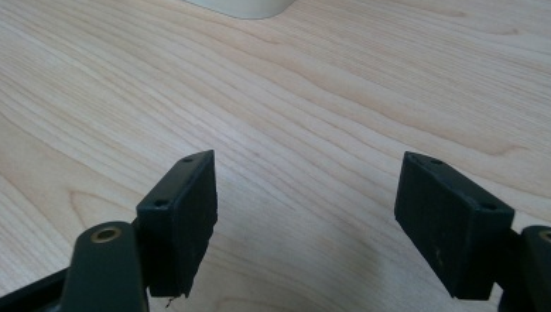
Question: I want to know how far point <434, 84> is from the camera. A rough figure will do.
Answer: 165 mm

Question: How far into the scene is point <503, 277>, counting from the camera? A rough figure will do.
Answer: 66 mm

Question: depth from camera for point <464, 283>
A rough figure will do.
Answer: 70 mm

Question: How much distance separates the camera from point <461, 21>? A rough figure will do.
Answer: 197 mm

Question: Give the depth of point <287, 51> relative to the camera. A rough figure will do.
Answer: 178 mm

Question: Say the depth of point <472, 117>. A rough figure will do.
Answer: 152 mm

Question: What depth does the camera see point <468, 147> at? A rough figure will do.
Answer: 141 mm

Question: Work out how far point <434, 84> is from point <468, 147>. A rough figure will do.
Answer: 42 mm

